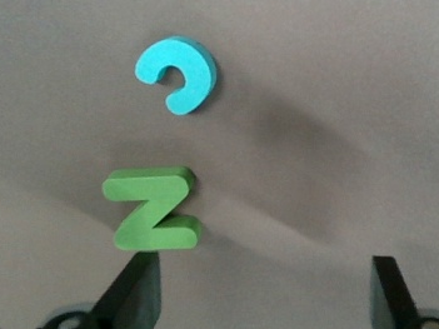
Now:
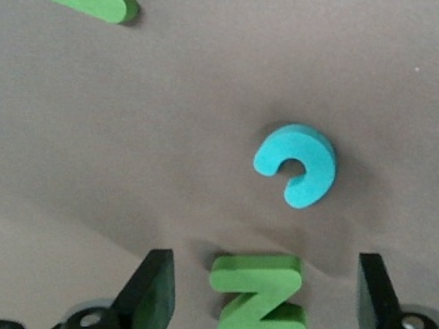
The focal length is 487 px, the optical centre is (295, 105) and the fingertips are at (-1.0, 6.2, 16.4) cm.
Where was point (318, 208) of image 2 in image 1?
[203, 118]
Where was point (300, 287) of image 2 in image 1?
[187, 194]
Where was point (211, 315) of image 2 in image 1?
[109, 227]
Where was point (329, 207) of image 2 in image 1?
[212, 116]
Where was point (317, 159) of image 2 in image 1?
[195, 67]
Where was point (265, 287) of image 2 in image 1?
[155, 194]
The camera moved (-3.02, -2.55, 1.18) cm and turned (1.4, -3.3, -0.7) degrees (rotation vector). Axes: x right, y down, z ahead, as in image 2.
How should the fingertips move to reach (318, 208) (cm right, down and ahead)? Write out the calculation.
Same point in image 1: (203, 118)
Lens distortion: small
Corrected for the turn = (203, 118) rotated by (-1.4, 3.3, 0.7) degrees = (231, 129)
Parallax in x = 231 - 318 = -87 px
Pixels from centre = 231 - 295 = -64 px
Depth = (focal length * move right - pixels from centre * move ahead) / parallax = (487 * (-3.02) - (-64) * 1.18) / (-87) = (-1470.74 - (-75.52)) / (-87) = -1395.22 / (-87) = 16.0 cm
Right of the camera = (x - centre x) * depth / focal length = (318 - 295) * 16.0 / 487 = 0.8 cm
Down from the camera = (y - centre y) * depth / focal length = (208 - 105) * 16.0 / 487 = 3.4 cm
Offset = (right, down, depth) - fingertips = (0.8, 3.4, 16.0) - (-1.0, 6.2, 16.4) = (1.8, -2.8, -0.4) cm
Would closing now pinch that exact spot? no
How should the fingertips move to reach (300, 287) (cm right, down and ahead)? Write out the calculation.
Same point in image 1: (187, 194)
Lens distortion: small
Corrected for the turn = (187, 194) rotated by (-1.4, 3.3, 0.7) degrees = (215, 204)
Parallax in x = 215 - 300 = -85 px
Pixels from centre = 215 - 295 = -80 px
Depth = (focal length * move right - pixels from centre * move ahead) / parallax = (487 * (-3.02) - (-80) * 1.18) / (-85) = (-1470.74 - (-94.4)) / (-85) = -1376.34 / (-85) = 16.2 cm
Right of the camera = (x - centre x) * depth / focal length = (300 - 295) * 16.2 / 487 = 0.2 cm
Down from the camera = (y - centre y) * depth / focal length = (287 - 105) * 16.2 / 487 = 6.1 cm
Offset = (right, down, depth) - fingertips = (0.2, 6.1, 16.2) - (-1.0, 6.2, 16.4) = (1.2, -0.1, -0.2) cm
Would closing now pinch that exact spot? yes
